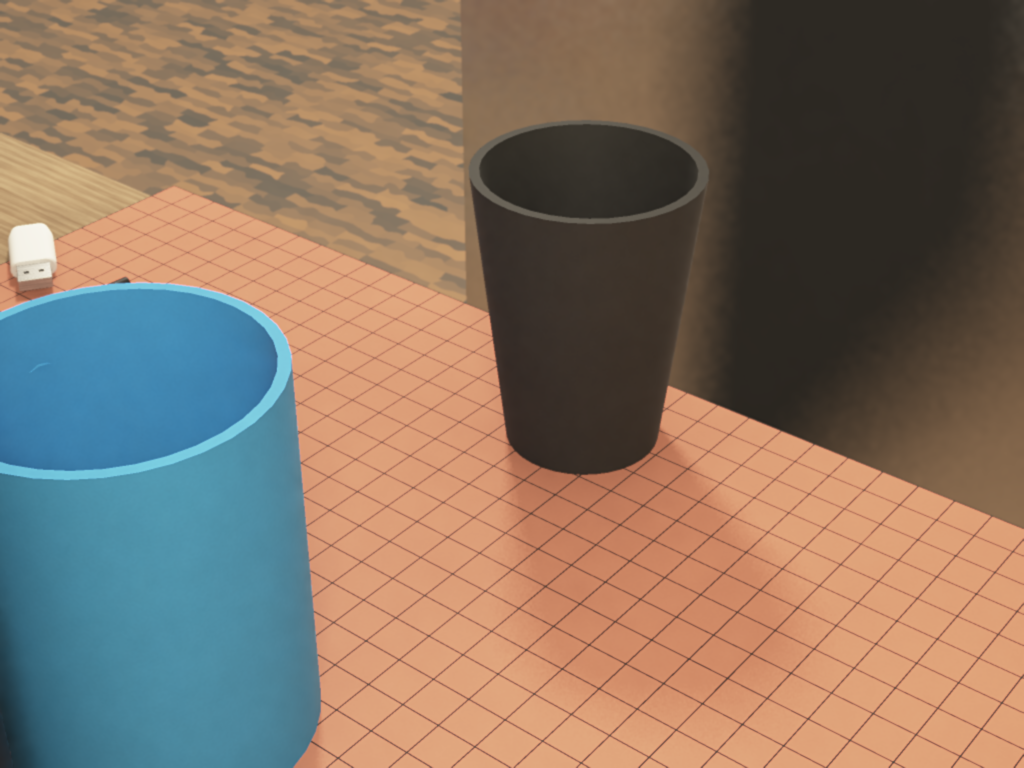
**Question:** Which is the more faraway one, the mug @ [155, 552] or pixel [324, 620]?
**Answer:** pixel [324, 620]

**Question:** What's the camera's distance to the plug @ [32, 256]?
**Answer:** 60.1 centimetres

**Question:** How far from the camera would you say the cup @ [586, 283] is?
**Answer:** 45.4 centimetres

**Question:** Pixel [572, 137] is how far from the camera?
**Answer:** 49.8 centimetres

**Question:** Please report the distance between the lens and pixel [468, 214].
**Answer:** 106.7 centimetres

